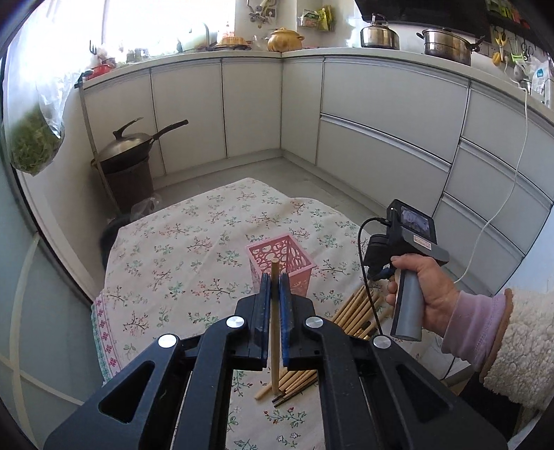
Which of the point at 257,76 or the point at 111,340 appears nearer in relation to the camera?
the point at 111,340

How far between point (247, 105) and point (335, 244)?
111.6 centimetres

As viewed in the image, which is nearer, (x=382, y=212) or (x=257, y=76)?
(x=382, y=212)

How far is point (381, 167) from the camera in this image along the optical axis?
862 millimetres

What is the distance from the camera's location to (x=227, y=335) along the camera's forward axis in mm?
70

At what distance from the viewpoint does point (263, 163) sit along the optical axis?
149.0 centimetres

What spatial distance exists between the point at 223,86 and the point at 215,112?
0.162 metres

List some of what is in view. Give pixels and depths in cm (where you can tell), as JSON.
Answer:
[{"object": "pink lattice basket", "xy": [282, 257]}, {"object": "stand", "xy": [131, 183], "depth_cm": 82.6}]

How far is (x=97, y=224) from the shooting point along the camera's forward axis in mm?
752

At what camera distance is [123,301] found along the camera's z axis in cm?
32.6

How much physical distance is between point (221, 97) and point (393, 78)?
92.6 centimetres

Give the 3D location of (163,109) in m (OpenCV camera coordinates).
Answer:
(-0.618, -0.629, 0.940)

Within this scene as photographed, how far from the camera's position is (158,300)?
0.341 m

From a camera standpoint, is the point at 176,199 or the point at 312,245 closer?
the point at 312,245

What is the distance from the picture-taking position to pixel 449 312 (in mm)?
166

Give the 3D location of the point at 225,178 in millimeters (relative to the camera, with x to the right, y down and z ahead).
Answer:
(-318, -289, 1305)

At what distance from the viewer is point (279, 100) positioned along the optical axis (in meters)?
1.282

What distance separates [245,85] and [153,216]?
1014mm
